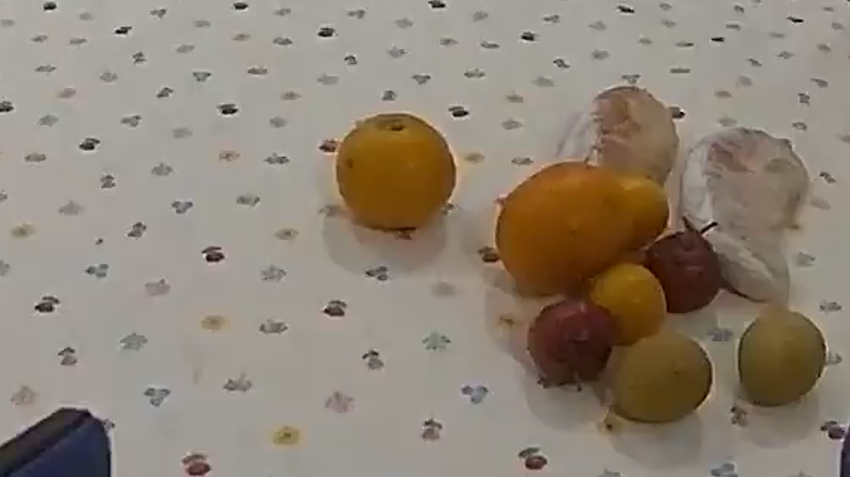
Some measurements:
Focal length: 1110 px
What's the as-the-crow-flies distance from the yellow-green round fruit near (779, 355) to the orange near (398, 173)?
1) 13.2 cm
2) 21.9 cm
1)
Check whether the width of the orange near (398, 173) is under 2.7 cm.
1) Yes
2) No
2)
